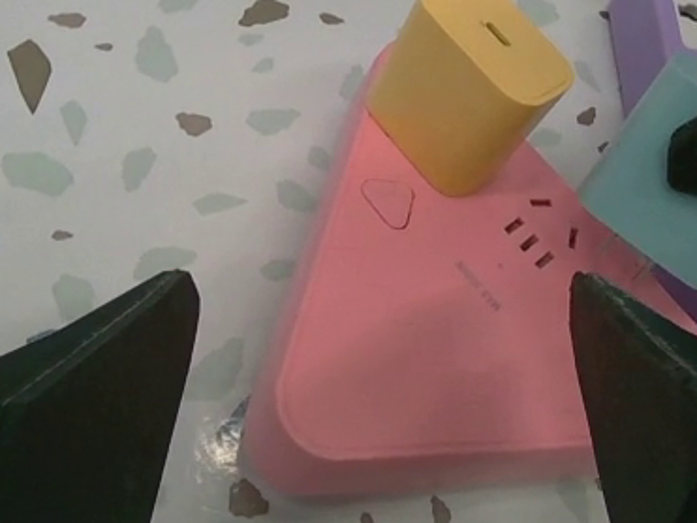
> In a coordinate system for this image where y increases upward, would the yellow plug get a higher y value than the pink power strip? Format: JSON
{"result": "yes"}
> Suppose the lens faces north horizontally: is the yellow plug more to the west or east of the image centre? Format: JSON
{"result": "east"}
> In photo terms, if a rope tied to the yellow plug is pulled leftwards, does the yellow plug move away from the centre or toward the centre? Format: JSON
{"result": "toward the centre"}
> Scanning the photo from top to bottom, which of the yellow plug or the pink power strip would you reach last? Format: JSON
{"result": "the pink power strip"}
